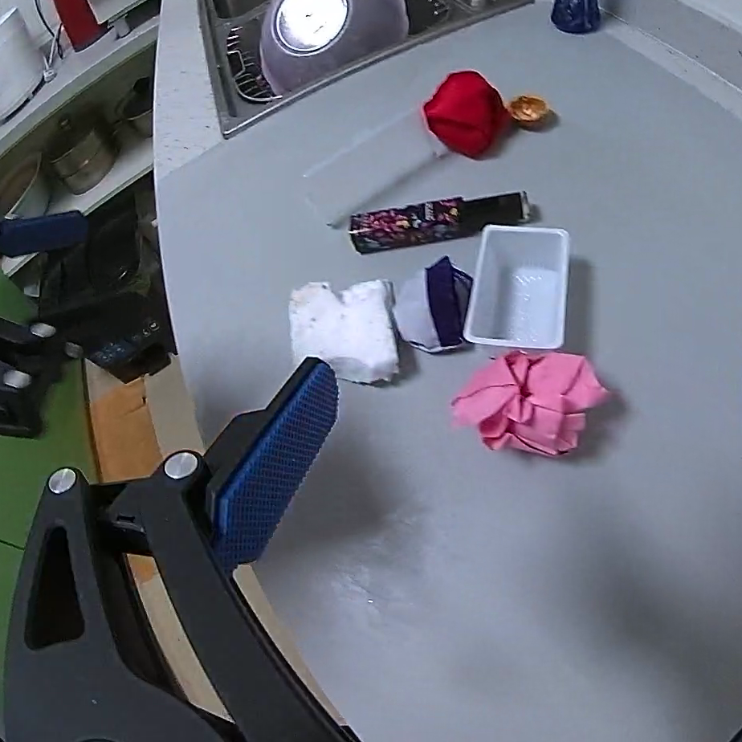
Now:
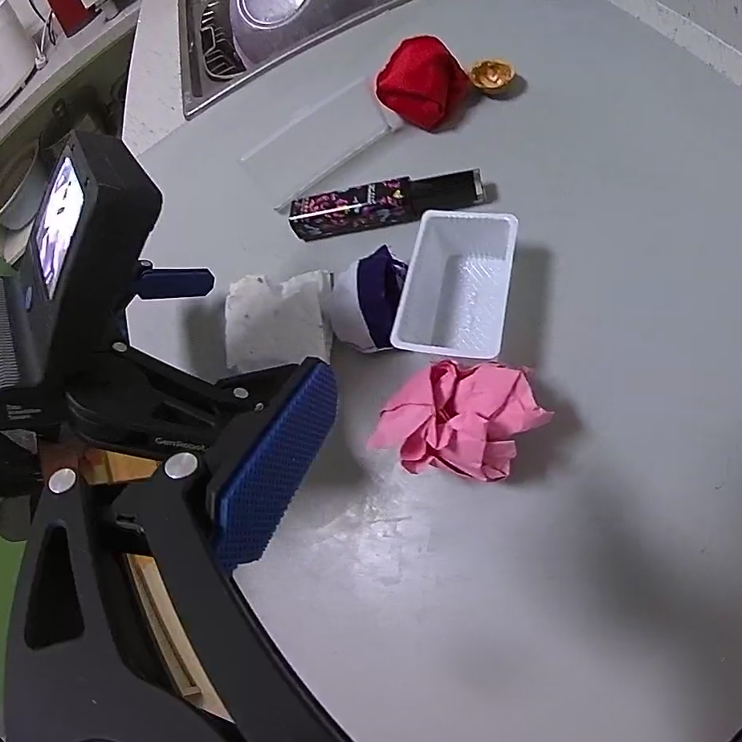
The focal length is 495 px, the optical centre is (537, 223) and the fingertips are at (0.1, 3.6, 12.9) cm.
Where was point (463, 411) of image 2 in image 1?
[538, 390]
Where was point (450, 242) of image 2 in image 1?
[504, 254]
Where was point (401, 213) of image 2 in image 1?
[457, 229]
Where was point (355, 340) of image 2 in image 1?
[421, 340]
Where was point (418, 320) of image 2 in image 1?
[482, 321]
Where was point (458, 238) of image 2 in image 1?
[512, 250]
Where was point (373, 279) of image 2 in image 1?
[441, 284]
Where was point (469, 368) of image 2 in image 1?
[538, 357]
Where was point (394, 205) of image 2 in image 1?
[451, 221]
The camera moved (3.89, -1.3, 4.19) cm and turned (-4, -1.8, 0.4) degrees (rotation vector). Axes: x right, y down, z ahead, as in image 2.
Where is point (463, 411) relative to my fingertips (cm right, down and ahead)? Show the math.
In image 1: (538, 390)
Lens distortion: small
With the camera's turn undone = (538, 390) rotated by (4, 1.8, -0.4) degrees = (554, 352)
Shift in x = 554 - 463 = 91 px
Pixels from centre = 554 - 537 = 17 px
Depth = (focal length · move right - pixels from centre · move ahead) / shift = (495 · 3.89 - 17 · 4.19) / 91 = (1925.55 - 71.23) / 91 = 1854.32 / 91 = 20.4 cm
Right of the camera ≈ -3.2 cm
Down from the camera ≈ 8.2 cm
From the fingertips = (right, down, depth) - fingertips = (-3.2, 8.2, 20.4) - (0.1, 3.6, 12.9) = (-3.3, 4.6, 7.5) cm
Between the fingers? no
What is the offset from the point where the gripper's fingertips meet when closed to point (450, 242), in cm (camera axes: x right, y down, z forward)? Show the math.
In image 1: (504, 254)
Lens distortion: small
With the camera's turn undone = (504, 254) rotated by (4, 1.8, -0.4) degrees = (520, 220)
Shift in x = 520 - 450 = 70 px
Pixels from centre = 520 - 537 = -17 px
Depth = (focal length · move right - pixels from centre · move ahead) / shift = (495 · 3.89 - (-17) · 4.19) / 70 = (1925.55 - (-71.23)) / 70 = 1996.78 / 70 = 28.5 cm
Right of the camera = (x - centre x) · depth / focal length = (450 - 537) · 28.5 / 495 = -5.0 cm
Down from the camera = (y - centre y) · depth / focal length = (242 - 223) · 28.5 / 495 = 1.1 cm
From the fingertips = (right, down, depth) - fingertips = (-5.0, 1.1, 28.5) - (0.1, 3.6, 12.9) = (-5.1, -2.5, 15.6) cm
Between the fingers? no
